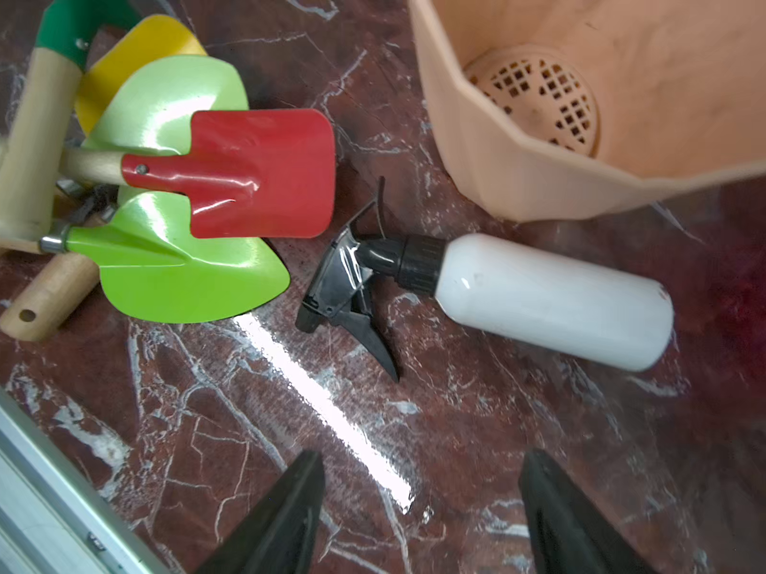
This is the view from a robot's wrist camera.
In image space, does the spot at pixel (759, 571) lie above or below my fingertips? Below
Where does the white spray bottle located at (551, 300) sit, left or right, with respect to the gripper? Right
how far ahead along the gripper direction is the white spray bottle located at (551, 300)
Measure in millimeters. 79 millimetres
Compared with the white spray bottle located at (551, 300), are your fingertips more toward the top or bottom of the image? Bottom
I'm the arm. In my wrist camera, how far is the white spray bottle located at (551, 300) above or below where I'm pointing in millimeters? 8 millimetres up
